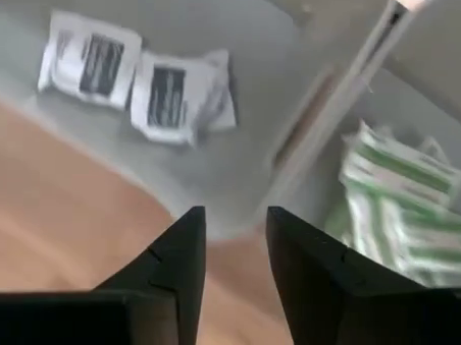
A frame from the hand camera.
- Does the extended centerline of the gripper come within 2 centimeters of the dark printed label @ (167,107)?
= Nope
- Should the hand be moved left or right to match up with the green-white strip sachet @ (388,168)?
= right
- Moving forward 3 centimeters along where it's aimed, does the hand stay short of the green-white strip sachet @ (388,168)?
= Yep
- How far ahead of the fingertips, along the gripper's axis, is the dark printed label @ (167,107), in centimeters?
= 10.5
